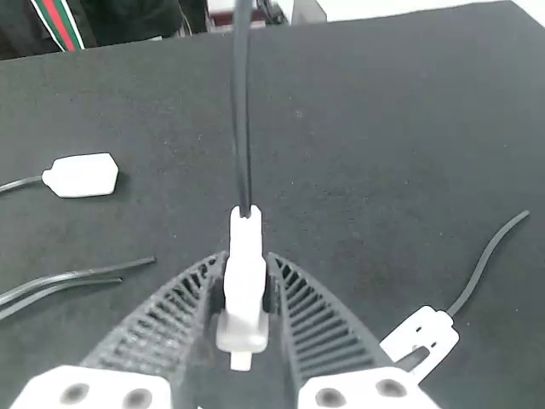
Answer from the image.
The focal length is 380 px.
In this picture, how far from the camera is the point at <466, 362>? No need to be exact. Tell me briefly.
About 0.24 m.

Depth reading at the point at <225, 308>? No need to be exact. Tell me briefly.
The depth is 0.12 m.

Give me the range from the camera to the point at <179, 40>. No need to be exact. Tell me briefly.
The camera is 0.43 m from the point at <179, 40>.

